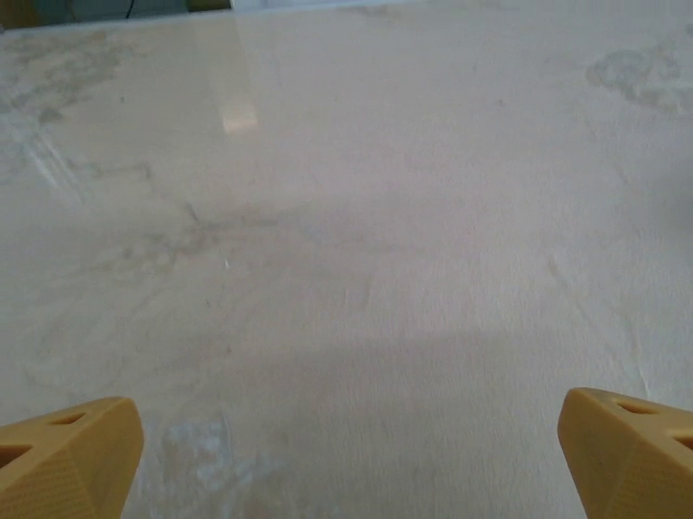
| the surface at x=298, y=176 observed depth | 23.1 centimetres. |
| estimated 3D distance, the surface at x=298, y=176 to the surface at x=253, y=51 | 15.3 centimetres. |
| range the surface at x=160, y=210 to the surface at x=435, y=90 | 18.7 centimetres. |
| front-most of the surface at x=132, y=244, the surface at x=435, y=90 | The surface at x=132, y=244. |
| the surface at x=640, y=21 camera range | 32.1 centimetres. |
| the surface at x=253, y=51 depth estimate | 32.3 centimetres. |
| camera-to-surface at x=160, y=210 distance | 22.0 centimetres. |
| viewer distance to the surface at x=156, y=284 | 19.1 centimetres. |
